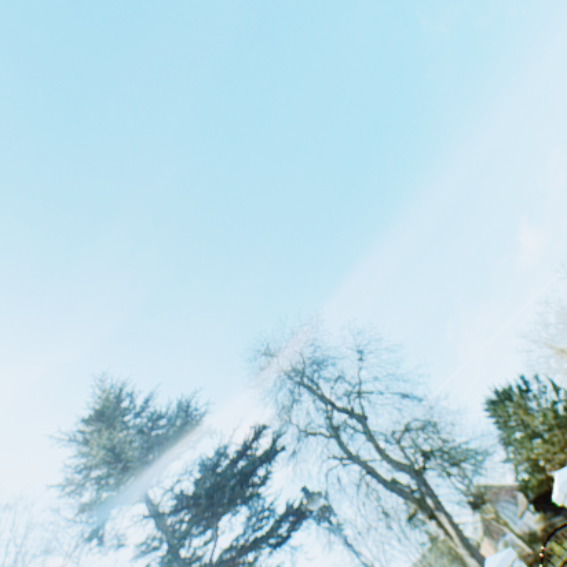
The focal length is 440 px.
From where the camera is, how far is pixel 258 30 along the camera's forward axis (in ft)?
209

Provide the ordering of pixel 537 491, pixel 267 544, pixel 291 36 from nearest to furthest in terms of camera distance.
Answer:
1. pixel 537 491
2. pixel 267 544
3. pixel 291 36

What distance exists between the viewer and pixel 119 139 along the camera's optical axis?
65.6 m

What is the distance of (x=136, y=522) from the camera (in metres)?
59.3

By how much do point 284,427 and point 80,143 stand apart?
5229cm

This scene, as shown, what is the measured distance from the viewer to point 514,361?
6179cm

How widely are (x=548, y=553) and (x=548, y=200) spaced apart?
143 feet

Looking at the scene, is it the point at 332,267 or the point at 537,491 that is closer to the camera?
the point at 537,491

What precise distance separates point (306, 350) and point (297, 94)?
3933 cm

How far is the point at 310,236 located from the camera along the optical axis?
2773 inches

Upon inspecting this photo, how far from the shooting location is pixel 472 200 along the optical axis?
6471 centimetres

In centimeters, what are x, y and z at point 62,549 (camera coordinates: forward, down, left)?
(5575, 3454, 2876)

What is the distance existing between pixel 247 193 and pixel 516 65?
40.5 meters

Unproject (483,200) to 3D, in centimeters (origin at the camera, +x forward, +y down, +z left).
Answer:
(6426, -1184, -2823)

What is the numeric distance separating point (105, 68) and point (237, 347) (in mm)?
46001

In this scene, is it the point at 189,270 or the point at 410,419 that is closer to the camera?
the point at 410,419

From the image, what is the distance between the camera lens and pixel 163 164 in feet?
224

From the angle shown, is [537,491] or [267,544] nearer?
[537,491]

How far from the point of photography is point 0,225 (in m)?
61.1

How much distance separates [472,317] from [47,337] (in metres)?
61.7

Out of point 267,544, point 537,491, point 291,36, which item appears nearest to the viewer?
point 537,491

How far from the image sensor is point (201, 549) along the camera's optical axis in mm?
59640

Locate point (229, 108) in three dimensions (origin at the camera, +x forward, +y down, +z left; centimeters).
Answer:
(6726, -2703, 854)
